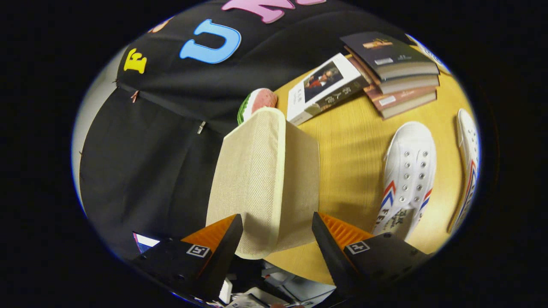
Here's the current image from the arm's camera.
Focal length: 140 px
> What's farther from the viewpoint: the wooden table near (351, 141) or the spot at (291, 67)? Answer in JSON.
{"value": "spot at (291, 67)"}
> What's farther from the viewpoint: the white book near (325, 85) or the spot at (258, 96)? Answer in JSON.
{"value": "spot at (258, 96)"}
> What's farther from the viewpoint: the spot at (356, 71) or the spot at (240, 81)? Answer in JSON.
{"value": "spot at (240, 81)"}
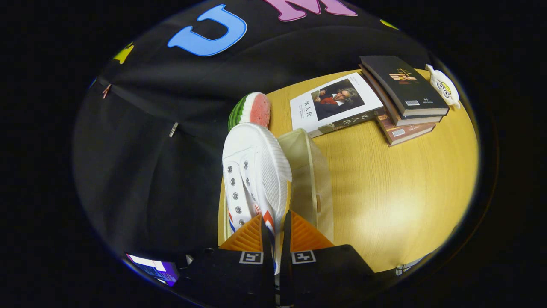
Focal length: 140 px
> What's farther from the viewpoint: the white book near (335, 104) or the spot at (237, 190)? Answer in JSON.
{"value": "white book near (335, 104)"}
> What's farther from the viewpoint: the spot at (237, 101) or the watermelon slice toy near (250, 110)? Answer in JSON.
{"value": "spot at (237, 101)"}
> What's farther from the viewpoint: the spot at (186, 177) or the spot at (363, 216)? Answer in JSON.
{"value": "spot at (186, 177)"}
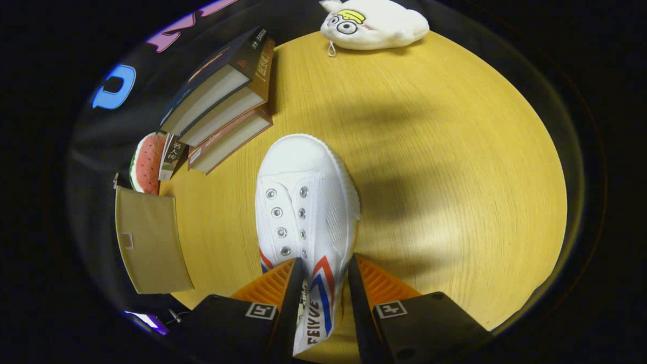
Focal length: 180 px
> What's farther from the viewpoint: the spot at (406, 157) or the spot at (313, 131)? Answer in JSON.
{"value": "spot at (313, 131)"}
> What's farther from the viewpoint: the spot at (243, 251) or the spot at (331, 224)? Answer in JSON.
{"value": "spot at (243, 251)"}
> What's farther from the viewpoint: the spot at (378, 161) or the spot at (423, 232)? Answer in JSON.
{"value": "spot at (378, 161)"}
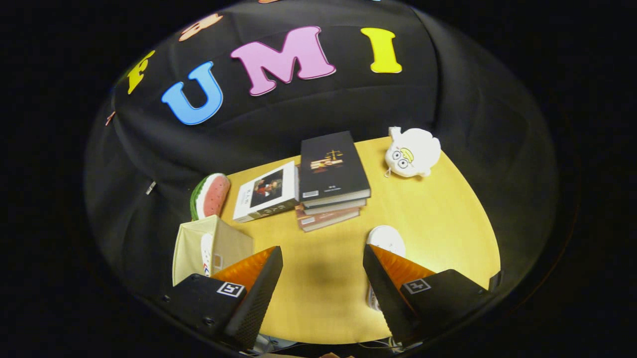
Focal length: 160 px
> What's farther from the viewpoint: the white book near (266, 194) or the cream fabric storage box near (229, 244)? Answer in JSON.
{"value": "white book"}
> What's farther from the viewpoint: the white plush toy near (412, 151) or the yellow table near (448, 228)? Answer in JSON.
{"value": "white plush toy"}
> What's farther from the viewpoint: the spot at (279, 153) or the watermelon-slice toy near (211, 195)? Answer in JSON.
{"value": "spot at (279, 153)"}
